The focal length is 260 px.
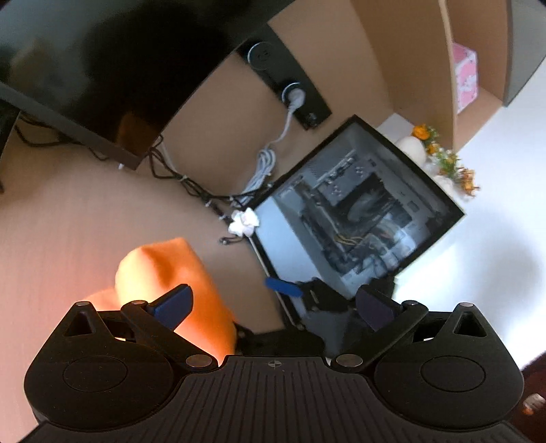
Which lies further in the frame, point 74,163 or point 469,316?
point 74,163

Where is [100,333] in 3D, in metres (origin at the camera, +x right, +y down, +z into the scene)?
(-0.053, 0.033, 0.063)

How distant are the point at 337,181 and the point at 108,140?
1.525 ft

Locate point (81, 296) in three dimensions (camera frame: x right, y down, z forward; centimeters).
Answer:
(-20.2, 7.2, 21.4)

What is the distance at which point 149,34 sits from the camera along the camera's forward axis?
0.195 m

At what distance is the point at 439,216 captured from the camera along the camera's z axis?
1.380 ft

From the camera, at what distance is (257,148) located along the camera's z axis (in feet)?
2.044

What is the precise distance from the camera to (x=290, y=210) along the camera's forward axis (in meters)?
0.611

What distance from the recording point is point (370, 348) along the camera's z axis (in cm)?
6.5

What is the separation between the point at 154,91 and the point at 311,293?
322 millimetres

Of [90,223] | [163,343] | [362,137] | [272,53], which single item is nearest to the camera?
[163,343]

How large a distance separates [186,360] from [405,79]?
71.3 cm

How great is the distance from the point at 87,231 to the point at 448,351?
0.364m

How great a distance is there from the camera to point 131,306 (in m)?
0.090

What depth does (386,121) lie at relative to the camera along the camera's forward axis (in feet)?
2.334

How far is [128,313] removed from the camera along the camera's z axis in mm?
83

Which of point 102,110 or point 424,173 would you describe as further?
point 424,173

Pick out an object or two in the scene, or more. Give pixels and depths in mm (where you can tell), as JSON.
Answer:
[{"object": "computer case", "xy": [358, 218], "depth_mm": 518}, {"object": "orange cloth", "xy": [171, 273]}]
